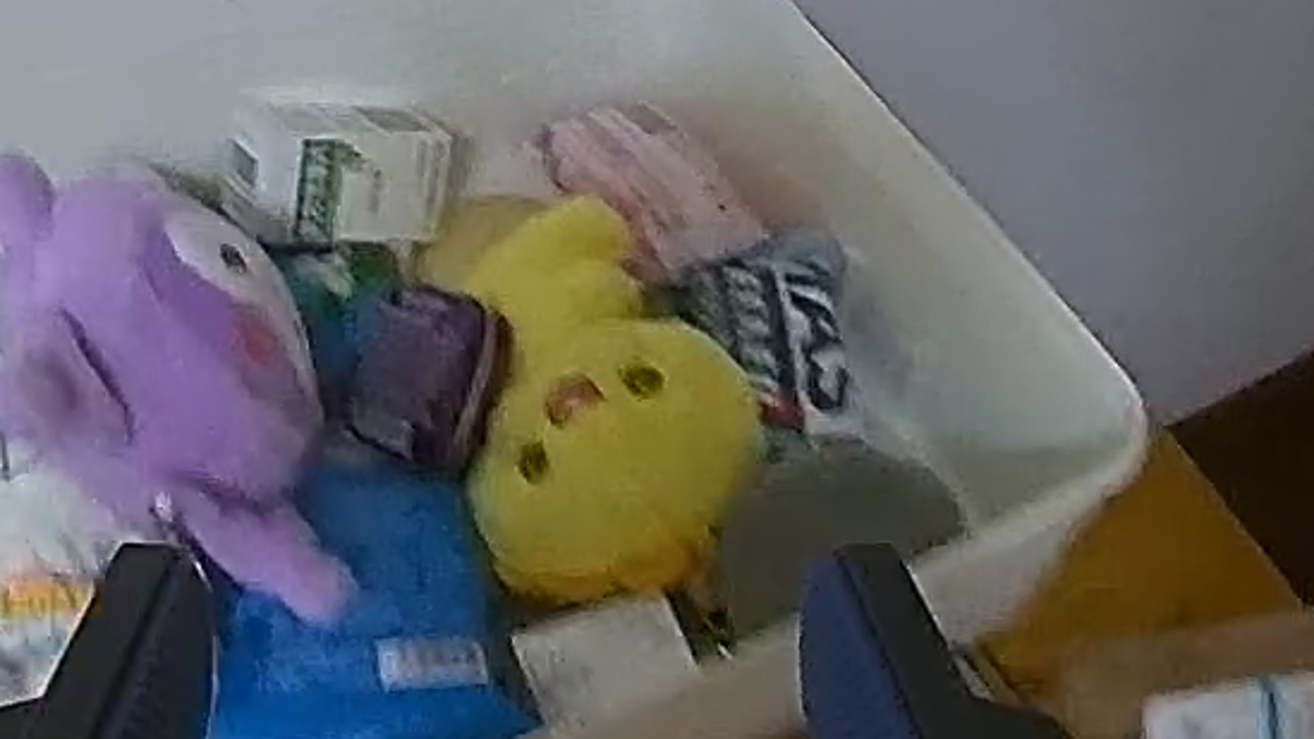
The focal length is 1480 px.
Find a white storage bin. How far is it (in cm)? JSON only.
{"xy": [549, 5], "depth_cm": 44.3}
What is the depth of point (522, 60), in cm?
44.9
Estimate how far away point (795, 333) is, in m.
0.383
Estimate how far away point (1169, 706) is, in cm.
29.4
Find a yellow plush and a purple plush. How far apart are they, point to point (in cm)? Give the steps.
Yellow plush: at (613, 460), depth ≈ 33.5 cm
Purple plush: at (149, 340), depth ≈ 30.6 cm
Offset in the image plane ≈ 10.5 cm
Depth offset = 33.5 - 30.6 = 2.9 cm
Straight-line distance = √(offset in the image plane² + depth offset²) = √(10.5² + 2.9²) = 10.9 cm
